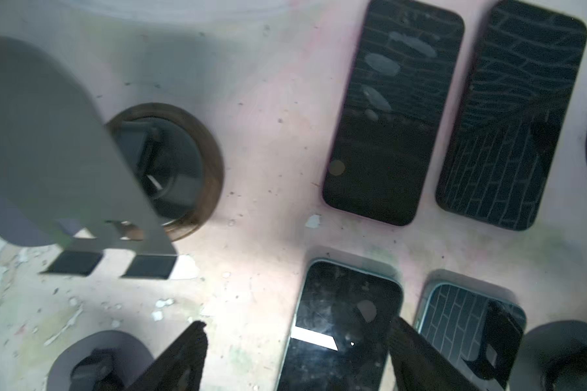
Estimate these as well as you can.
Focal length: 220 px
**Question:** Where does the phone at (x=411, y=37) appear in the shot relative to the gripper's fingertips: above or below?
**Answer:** Above.

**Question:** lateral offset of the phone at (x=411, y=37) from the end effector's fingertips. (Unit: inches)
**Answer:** 3.3 in right.

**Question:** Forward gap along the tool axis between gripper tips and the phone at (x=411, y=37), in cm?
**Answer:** 12.6 cm.

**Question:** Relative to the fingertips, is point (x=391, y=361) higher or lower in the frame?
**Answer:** Lower.

